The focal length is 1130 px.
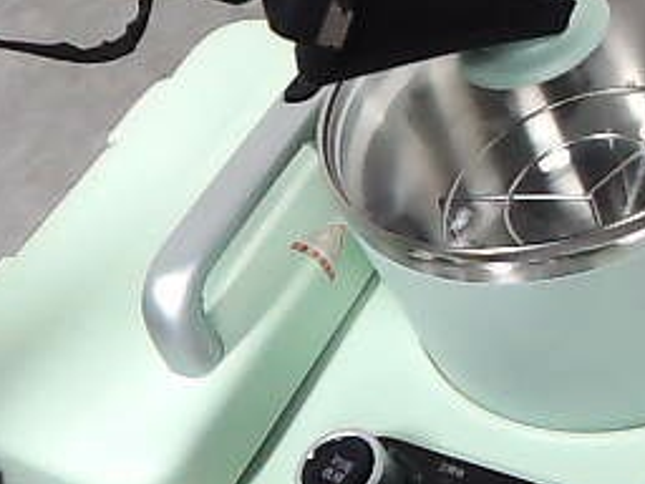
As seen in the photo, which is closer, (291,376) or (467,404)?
(467,404)

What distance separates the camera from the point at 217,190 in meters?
0.430

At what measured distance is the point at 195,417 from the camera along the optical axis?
1.338ft

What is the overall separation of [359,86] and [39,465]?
7.33 inches

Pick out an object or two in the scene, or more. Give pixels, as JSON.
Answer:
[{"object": "wire rack", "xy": [588, 187]}]

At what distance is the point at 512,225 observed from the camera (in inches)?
14.32

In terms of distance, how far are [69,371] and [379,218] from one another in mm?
157

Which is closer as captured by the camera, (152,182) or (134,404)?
(134,404)

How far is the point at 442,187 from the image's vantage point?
1.245 feet

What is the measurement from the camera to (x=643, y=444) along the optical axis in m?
0.362

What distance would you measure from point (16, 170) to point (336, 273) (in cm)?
38.2

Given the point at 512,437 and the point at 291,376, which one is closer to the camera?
the point at 512,437

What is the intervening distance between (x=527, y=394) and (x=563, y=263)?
70 mm

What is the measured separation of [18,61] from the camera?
870 millimetres

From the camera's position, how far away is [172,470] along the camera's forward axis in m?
0.400

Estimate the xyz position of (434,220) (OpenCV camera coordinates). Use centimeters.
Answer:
(3.7, -0.7, 37.3)

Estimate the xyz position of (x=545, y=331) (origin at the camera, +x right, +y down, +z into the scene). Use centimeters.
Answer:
(6.7, 2.7, 33.9)

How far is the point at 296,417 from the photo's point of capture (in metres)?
0.430
